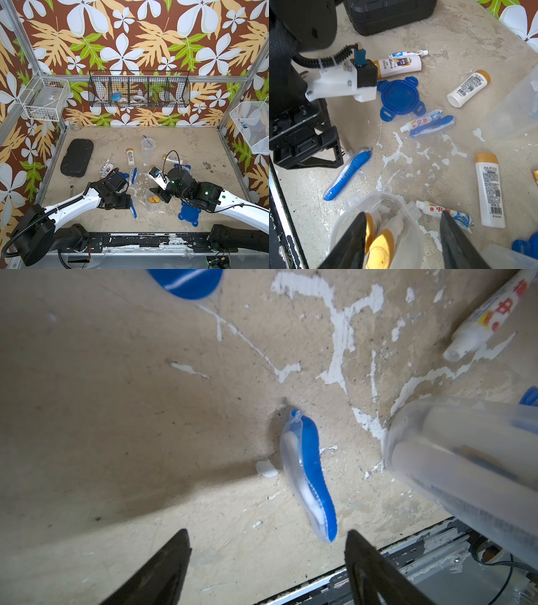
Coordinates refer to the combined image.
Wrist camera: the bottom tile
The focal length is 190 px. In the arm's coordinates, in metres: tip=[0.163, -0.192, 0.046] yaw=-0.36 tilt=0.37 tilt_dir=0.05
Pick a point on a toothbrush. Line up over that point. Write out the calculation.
Toothbrush: at (309, 478)
Spot straight below the gripper: (248, 496)
Error right in the picture ≈ 0.035 m
Error up in the picture ≈ 0.016 m
Picture right, in the arm's axes = (cos(yaw), sin(yaw)) = (cos(-0.36), sin(-0.36)) = (0.936, -0.352)
Picture up, in the arm's axes = (-sin(yaw), cos(yaw)) = (0.352, 0.936)
Move = error right × picture right + error up × picture up = 0.035 × (0.936, -0.352) + 0.016 × (0.352, 0.936) = (0.038, 0.003) m
Goal = tip + move = (0.163, -0.192) + (0.038, 0.003) = (0.201, -0.189) m
Length of the move = √(0.038² + 0.003²) = 0.038 m
Already lined up (within 0.02 m)? 0.038 ≥ 0.02, so no
